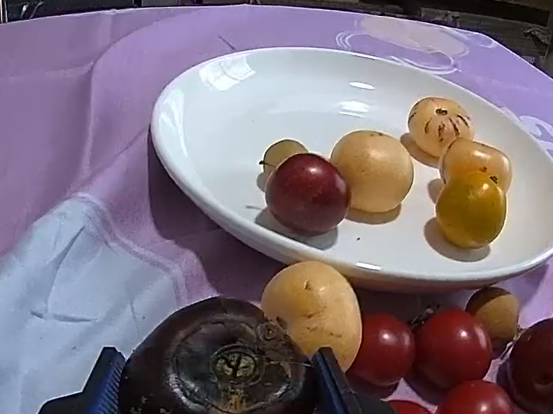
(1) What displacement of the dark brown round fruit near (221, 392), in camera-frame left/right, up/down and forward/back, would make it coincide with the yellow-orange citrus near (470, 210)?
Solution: right by 0.12 m, up by 0.05 m and forward by 0.10 m
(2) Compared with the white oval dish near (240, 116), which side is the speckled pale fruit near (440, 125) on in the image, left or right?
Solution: right
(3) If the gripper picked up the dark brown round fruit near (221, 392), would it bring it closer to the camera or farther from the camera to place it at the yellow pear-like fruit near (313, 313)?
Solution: farther
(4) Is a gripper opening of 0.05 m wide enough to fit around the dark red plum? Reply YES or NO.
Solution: YES
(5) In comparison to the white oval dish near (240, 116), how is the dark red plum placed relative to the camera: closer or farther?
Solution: closer
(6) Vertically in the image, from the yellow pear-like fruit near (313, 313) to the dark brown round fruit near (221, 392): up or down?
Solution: down
